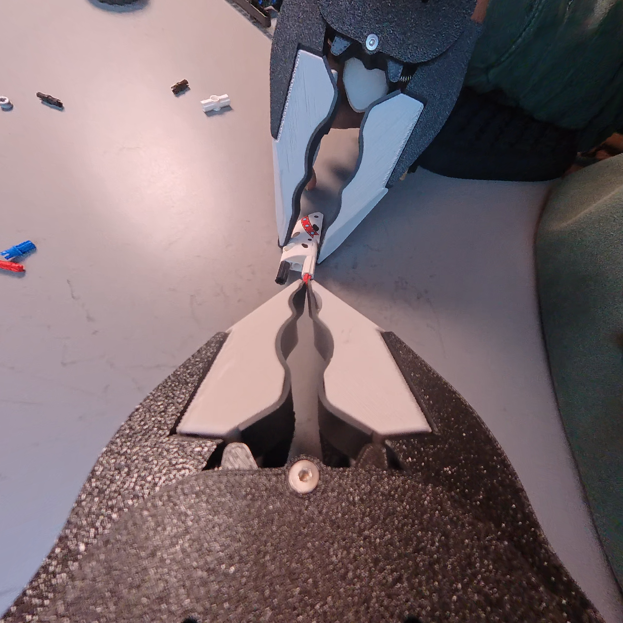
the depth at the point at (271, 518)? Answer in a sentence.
In camera coordinates, the point at (271, 518) has a depth of 4.6 cm.
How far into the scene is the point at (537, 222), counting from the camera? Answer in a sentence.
The distance from the camera to the point at (537, 222) comes out to 23.8 cm.
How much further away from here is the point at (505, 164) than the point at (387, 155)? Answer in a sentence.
With the point at (387, 155) set to zero depth, the point at (505, 164) sits at 9.5 cm.
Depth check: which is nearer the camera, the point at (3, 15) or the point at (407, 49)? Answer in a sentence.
Out of the point at (3, 15) and the point at (407, 49), closest to the camera is the point at (407, 49).
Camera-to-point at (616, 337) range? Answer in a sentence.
The camera sees the point at (616, 337) at a depth of 15.2 cm.
